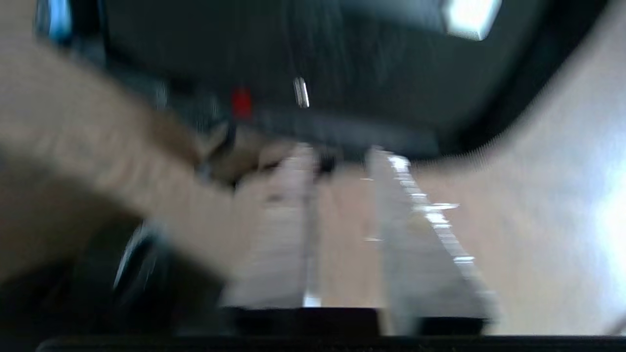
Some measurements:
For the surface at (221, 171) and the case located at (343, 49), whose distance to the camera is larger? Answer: The surface at (221, 171) is further.
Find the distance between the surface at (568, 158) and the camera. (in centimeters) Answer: 38.9 cm or so.
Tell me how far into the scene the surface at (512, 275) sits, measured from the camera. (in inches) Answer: Roughly 20.0 in.
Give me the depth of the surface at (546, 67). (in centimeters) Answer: Looks like 19.1 cm.
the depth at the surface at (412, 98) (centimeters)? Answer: About 21.5 cm.
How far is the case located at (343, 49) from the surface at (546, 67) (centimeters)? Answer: 12.4 cm
